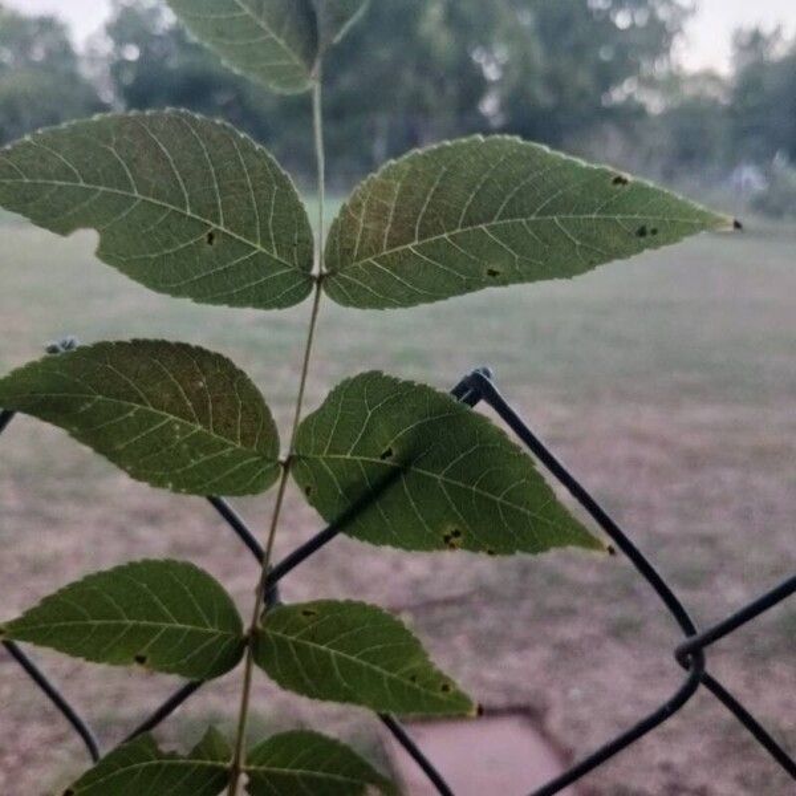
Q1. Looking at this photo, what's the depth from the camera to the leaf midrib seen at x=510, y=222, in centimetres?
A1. I'd say 29.5 centimetres.

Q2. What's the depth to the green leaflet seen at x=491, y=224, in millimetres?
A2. The camera is 296 millimetres from the green leaflet seen at x=491, y=224.

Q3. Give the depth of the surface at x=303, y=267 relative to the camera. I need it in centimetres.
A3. About 30.9 centimetres from the camera.

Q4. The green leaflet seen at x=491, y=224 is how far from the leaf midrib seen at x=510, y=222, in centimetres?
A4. About 0.3 centimetres, straight-line.

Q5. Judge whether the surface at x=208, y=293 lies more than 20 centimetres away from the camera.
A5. yes

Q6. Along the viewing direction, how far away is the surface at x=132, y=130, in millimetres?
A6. It's about 287 millimetres away.

